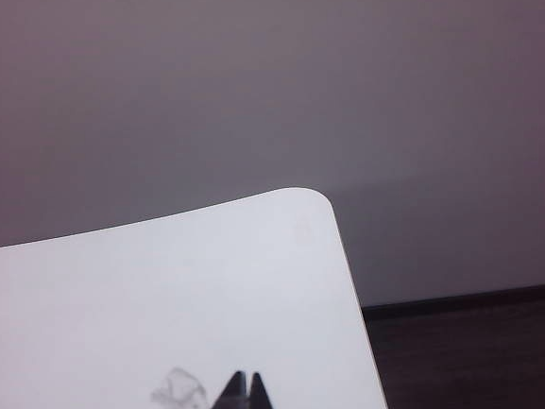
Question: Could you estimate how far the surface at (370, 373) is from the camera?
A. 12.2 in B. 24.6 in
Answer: A. 12.2 in

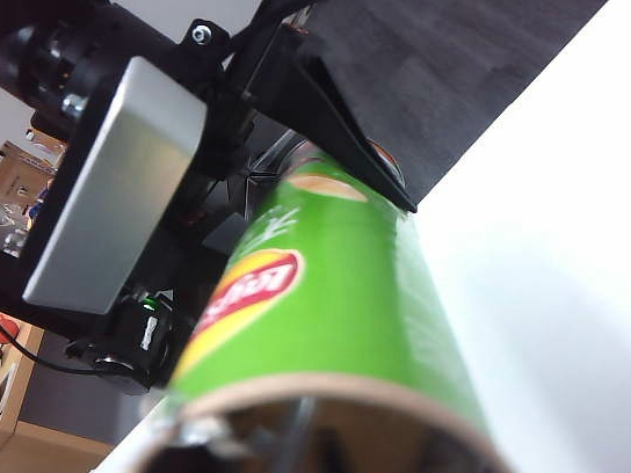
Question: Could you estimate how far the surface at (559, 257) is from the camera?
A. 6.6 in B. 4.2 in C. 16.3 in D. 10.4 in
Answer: C. 16.3 in

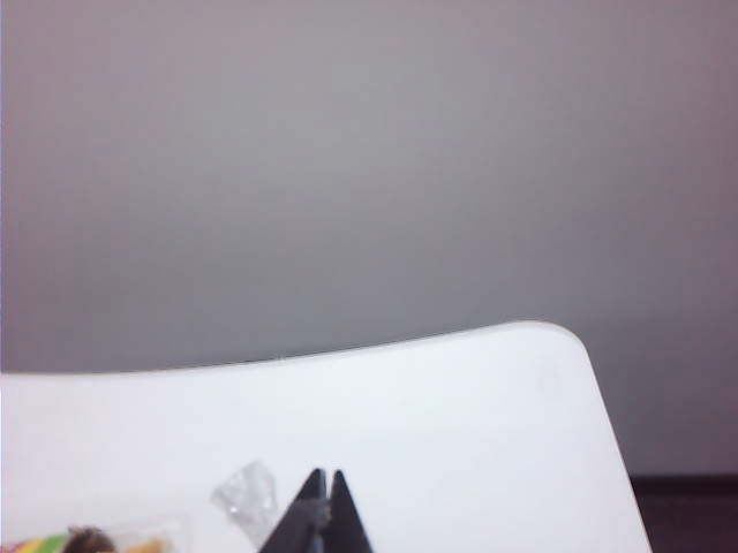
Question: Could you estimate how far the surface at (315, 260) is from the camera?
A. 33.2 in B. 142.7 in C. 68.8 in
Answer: A. 33.2 in

